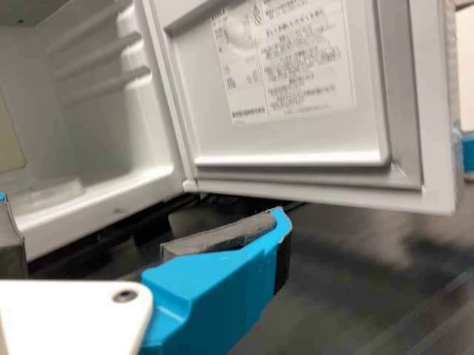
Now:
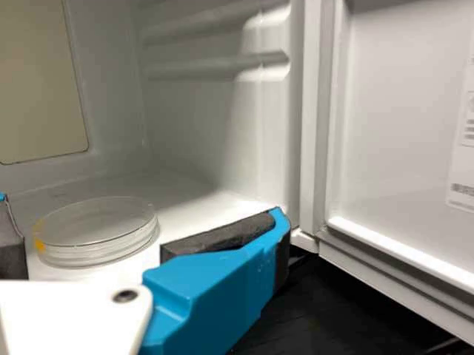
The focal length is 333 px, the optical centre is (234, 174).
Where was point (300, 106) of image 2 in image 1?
[164, 97]
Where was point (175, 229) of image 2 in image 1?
[99, 190]
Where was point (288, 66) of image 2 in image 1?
[151, 74]
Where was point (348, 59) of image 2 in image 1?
[178, 63]
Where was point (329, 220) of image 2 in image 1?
[196, 161]
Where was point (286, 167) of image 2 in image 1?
[165, 137]
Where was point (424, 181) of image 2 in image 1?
[224, 118]
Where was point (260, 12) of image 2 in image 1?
[128, 45]
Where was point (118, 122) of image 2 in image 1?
[48, 141]
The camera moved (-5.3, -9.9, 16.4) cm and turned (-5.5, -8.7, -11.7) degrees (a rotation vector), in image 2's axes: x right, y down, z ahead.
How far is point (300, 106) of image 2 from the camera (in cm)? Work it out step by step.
Same point in image 1: (164, 97)
Lens distortion: small
With the camera's turn undone = (164, 97) rotated by (5.5, 8.7, 11.7) degrees = (234, 56)
Shift in x = 234 − 300 = -66 px
Pixels from centre = 234 − 234 = 0 px
Depth = (focal length × move right − pixels from centre × move ahead) ÷ shift = (333 × (-5.3) − 0 × 16.4) ÷ (-66) = (-1764.9 − 0) ÷ (-66) = -1764.9 ÷ (-66) = 26.7 cm
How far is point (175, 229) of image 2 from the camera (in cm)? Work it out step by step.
Same point in image 1: (99, 190)
Lens distortion: small
With the camera's turn undone = (99, 190) rotated by (5.5, 8.7, 11.7) degrees = (157, 137)
Shift in y = 137 − 229 = -92 px
Pixels from centre = 137 − 174 = -37 px
Depth = (focal length × move down − pixels from centre × move ahead) ÷ shift = (333 × (-9.9) − (-37) × 16.4) ÷ (-92) = (-3296.7 − (-606.8)) ÷ (-92) = -2689.9 ÷ (-92) = 29.2 cm
